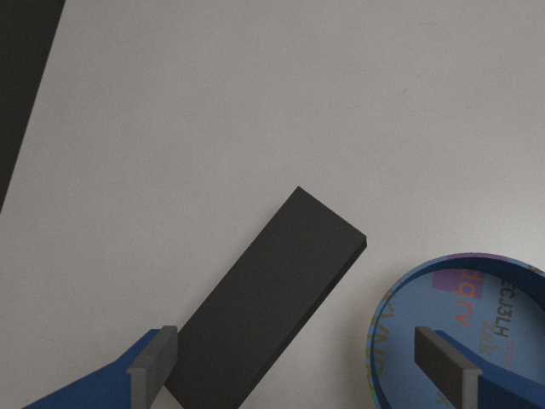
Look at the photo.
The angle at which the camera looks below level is 69 deg.
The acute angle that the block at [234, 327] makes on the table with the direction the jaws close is 50 deg.
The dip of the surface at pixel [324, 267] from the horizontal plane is 0 deg.
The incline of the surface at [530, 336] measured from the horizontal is 0 deg.
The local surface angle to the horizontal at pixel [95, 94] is 0 deg.
